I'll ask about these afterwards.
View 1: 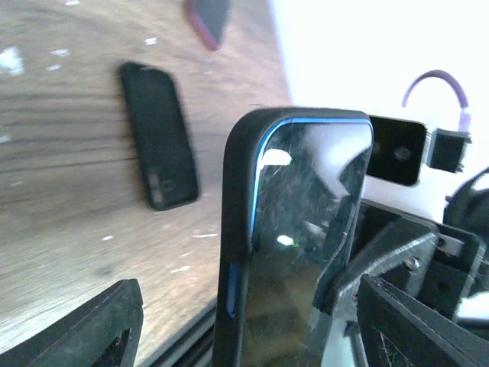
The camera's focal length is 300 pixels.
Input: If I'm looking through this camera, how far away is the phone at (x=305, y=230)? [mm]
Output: Roughly 108 millimeters.
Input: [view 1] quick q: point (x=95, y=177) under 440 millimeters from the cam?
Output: yep
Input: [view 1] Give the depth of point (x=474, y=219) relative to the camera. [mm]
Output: 218 millimeters from the camera.
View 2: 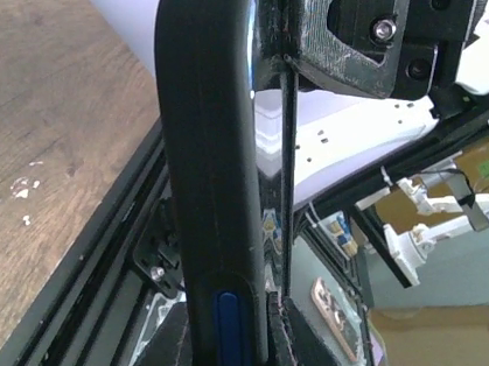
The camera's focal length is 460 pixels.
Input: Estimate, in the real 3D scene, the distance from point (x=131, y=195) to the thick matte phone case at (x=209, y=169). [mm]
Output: The distance is about 491 millimeters.
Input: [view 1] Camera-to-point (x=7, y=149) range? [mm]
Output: Depth: 197 millimeters.
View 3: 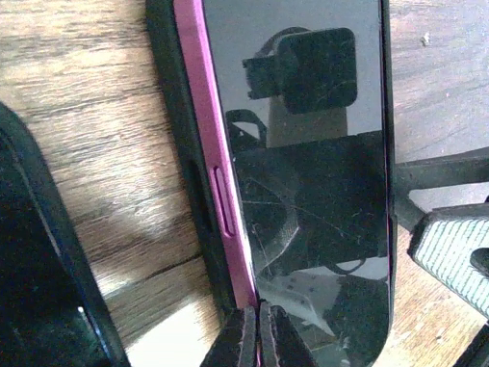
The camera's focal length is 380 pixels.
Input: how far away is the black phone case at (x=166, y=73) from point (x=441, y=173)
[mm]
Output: That's roughly 108 millimeters.
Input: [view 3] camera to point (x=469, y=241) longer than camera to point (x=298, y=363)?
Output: yep
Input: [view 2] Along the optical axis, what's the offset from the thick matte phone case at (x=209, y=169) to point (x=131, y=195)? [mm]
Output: It's 474 millimeters farther away.
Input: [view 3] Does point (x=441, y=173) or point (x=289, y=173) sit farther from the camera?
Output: Looks like point (x=441, y=173).
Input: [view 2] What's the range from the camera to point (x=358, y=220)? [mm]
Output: 1347 millimeters.
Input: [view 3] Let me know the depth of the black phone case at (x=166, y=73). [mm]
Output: Its depth is about 84 millimeters.
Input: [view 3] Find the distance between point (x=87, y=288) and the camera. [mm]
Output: 73 millimeters from the camera.
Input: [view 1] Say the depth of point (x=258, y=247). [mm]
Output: 92 millimeters or so.
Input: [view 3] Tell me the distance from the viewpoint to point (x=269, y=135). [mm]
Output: 91 millimeters.
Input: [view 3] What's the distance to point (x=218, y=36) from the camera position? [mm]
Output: Roughly 79 millimeters from the viewpoint.
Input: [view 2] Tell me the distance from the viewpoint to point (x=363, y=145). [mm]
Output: Roughly 489 millimeters.
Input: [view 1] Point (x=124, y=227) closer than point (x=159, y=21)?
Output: yep
